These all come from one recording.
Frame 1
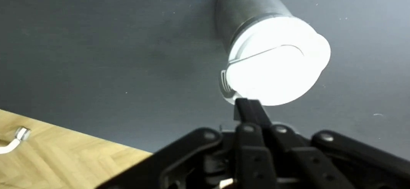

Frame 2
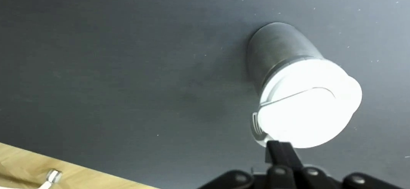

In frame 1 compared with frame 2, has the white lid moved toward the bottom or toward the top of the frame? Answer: Toward the top
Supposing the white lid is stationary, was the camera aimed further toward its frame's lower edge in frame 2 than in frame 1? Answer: No
